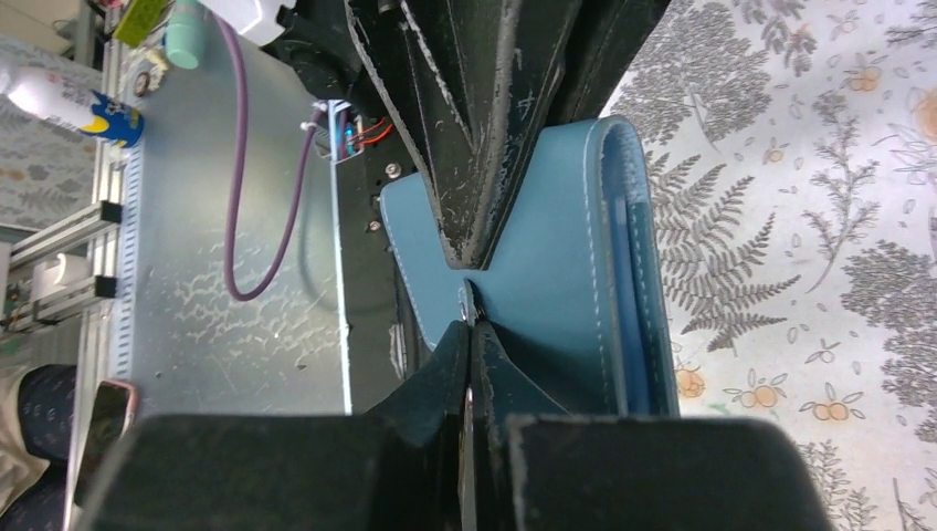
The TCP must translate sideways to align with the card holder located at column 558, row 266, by 0.021 m right.
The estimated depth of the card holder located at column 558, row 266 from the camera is 0.114 m.
